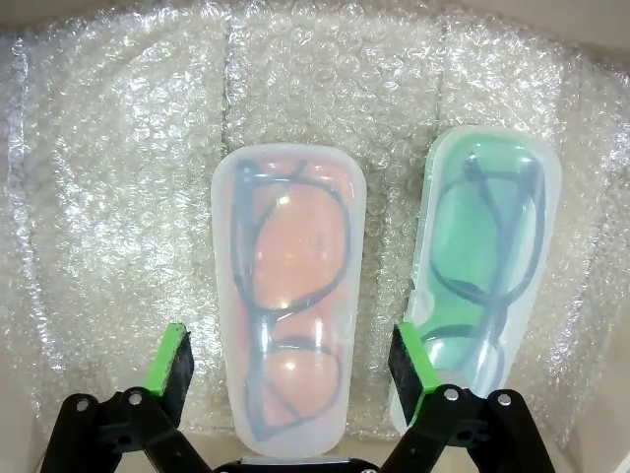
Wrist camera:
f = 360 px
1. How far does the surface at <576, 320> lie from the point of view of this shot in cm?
16.3cm.
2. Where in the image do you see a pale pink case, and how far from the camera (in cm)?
<286, 296>, 16.0cm
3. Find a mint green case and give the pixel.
<488, 245>
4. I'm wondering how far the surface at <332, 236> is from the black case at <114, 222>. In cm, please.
No black case in this image.
